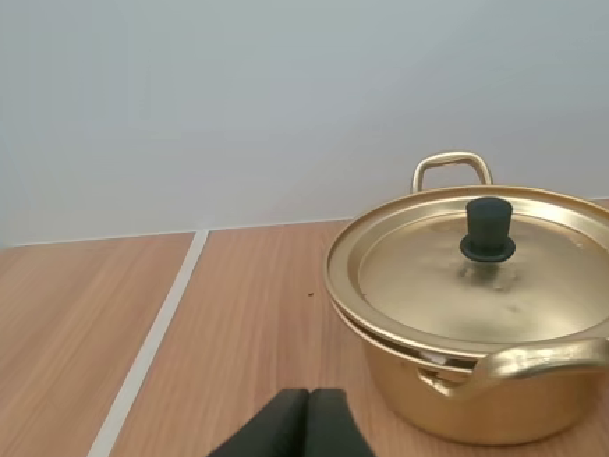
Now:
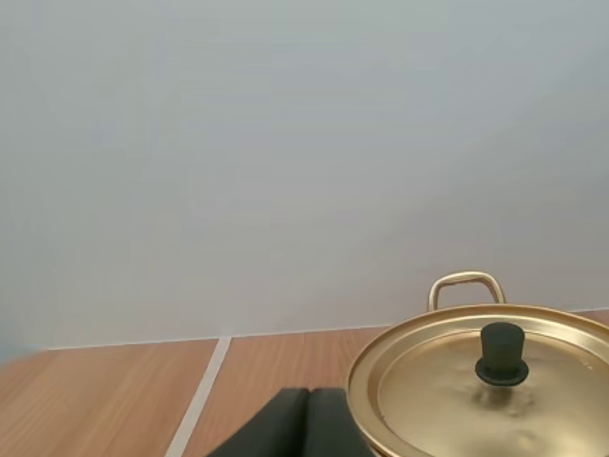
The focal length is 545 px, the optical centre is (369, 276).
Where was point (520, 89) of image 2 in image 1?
out of view
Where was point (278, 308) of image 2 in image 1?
[256, 199]
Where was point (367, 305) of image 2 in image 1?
[349, 195]
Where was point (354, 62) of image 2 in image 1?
out of view
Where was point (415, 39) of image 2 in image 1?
out of view
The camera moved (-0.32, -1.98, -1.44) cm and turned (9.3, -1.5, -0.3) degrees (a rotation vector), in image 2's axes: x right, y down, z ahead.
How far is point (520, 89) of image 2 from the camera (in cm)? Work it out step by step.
Same point in image 1: out of view, so can't triangulate
Estimated depth: about 42.5 cm
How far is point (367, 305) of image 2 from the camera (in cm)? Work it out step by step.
Same point in image 1: (349, 195)
Lens distortion: small
With the camera's turn undone = (349, 195) rotated by (-9.3, 1.5, 0.3) degrees = (364, 284)
Disparity in y = 284 - 305 = -21 px
Pixels from centre = 284 - 276 = 8 px
Depth = (focal length * move down - pixels from centre * move ahead) / disparity = (545 * (-1.98) - 8 * (-1.44)) / (-21) = (-1079.1 - (-11.52)) / (-21) = -1067.58 / (-21) = 50.8 cm
